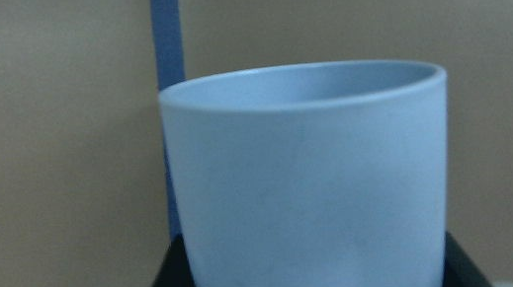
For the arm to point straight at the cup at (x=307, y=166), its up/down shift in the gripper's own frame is 1.8 inches up.
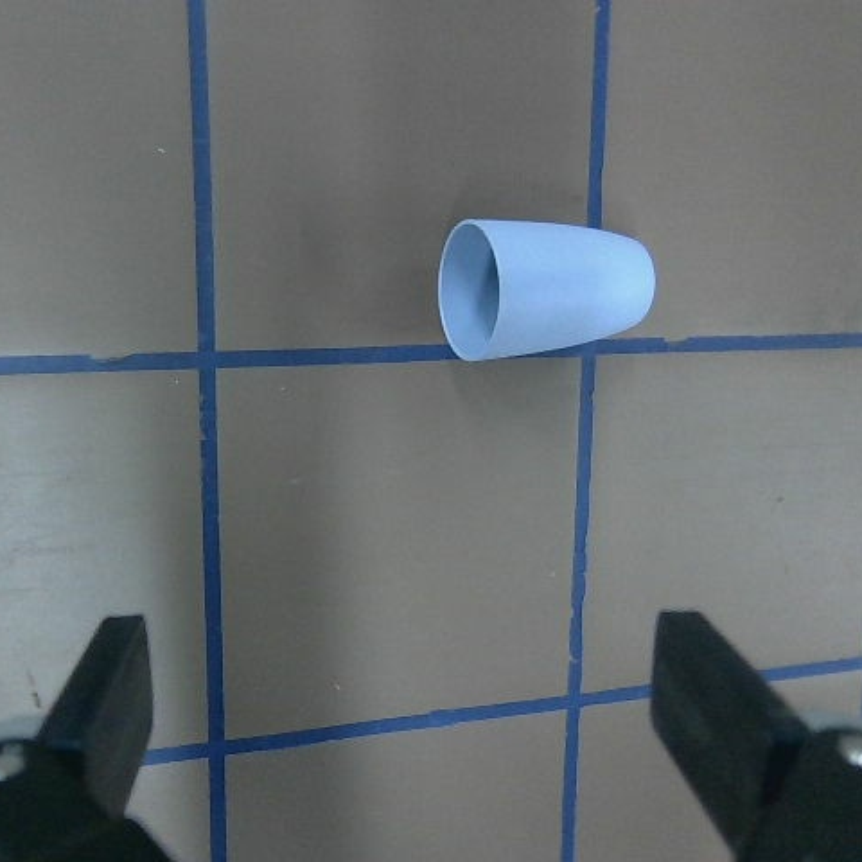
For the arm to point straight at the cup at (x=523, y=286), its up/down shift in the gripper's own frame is 2.1 inches up.
